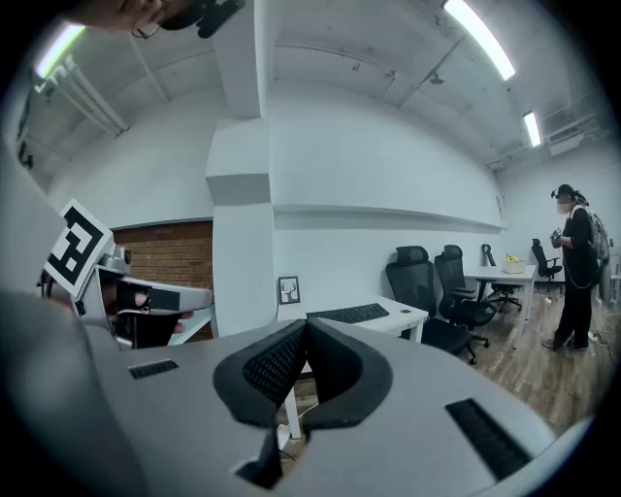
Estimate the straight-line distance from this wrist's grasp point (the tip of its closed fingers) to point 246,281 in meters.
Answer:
0.90

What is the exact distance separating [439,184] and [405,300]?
1.43m

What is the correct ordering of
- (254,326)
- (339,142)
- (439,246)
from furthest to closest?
(439,246) > (339,142) > (254,326)

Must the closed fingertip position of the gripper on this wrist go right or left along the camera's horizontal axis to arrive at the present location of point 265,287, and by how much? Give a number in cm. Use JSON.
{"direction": "left", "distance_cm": 27.9}

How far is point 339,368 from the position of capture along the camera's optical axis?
0.07 meters

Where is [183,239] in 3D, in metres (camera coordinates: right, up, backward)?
(-1.038, 0.048, -0.991)

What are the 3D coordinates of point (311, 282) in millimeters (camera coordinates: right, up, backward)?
(17, -301, -1144)

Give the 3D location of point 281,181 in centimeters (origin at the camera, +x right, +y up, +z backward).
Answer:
(-20.5, 47.2, -101.7)

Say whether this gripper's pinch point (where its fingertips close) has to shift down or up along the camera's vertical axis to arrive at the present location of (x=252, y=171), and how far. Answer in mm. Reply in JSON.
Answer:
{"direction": "up", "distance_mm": 502}

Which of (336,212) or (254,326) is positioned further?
(336,212)

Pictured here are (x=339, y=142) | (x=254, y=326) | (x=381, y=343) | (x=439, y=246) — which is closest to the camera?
(x=381, y=343)

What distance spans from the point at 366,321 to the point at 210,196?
1297 mm

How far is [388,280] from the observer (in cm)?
118.1

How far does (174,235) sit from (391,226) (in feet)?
6.50

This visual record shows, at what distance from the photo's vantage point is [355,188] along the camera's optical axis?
1118mm

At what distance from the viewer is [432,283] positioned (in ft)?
3.75

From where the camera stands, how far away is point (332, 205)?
107.8cm

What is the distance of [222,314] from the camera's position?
83.8cm

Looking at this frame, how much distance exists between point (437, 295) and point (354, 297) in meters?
0.99

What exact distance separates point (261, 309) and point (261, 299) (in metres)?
0.07

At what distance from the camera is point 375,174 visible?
3.846 feet

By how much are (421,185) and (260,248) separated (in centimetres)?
168.5

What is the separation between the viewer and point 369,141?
120.8 centimetres

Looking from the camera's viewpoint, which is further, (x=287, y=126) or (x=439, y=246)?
(x=439, y=246)

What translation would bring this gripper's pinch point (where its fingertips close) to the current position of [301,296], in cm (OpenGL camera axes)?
(-6.0, -35.2, -100.9)

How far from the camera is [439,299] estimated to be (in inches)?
47.73

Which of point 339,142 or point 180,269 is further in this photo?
point 339,142
